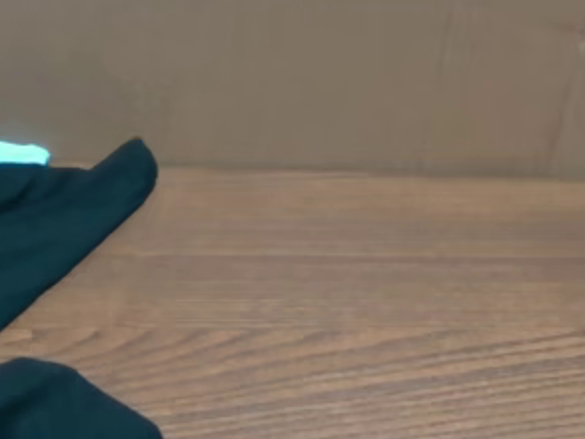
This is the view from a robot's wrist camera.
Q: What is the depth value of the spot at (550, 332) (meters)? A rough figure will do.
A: around 0.43 m
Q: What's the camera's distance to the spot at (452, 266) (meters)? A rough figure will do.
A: around 0.50 m
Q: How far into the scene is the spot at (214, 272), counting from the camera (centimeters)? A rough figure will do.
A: around 46 cm
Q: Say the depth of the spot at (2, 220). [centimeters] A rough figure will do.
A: around 47 cm
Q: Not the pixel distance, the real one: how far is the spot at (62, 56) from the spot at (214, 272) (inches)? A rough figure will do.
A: around 10 in
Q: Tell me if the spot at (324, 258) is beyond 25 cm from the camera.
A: yep
